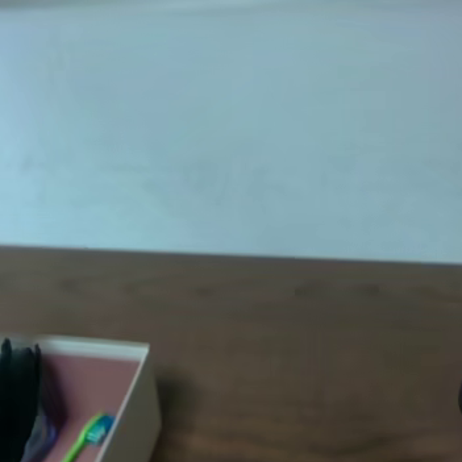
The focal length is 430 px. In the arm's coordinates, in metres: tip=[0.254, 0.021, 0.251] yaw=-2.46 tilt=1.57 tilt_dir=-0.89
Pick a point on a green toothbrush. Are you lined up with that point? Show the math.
Green toothbrush: pixel (96, 429)
Where the gripper would land if lowered vertically: below the image
Gap right in the image ≈ -0.154 m
Gap up in the image ≈ 0.196 m
Image right, in the arm's axes = (cos(yaw), sin(yaw)) = (cos(-2.46), sin(-2.46)) = (-0.777, -0.630)
Image up, in the arm's axes = (-sin(yaw), cos(yaw)) = (0.630, -0.777)
Move = gap right × image right + gap up × image up = -0.154 × (-0.777, -0.630) + 0.196 × (0.630, -0.777) = (0.243, -0.055) m
New position = tip + move = (0.254, 0.021) + (0.243, -0.055) = (0.497, -0.034) m
Distance to move = √(0.243² + (-0.055)²) = 0.249 m
Lined up (within 0.02 m)? 0.249 ≥ 0.02, so no
